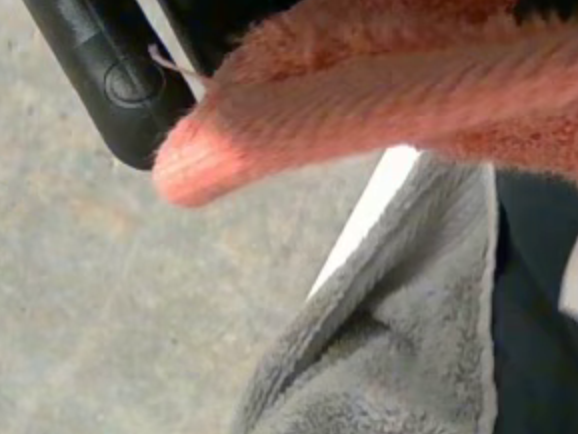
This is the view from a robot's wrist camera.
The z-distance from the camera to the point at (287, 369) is 31.1 cm.
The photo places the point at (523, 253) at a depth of 21.7 cm.
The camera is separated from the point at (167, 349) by 54.9 cm.
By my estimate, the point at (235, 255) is 55.2 cm from the camera.
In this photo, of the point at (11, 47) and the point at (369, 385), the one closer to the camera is the point at (369, 385).
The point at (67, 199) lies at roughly 52.2 cm from the camera.
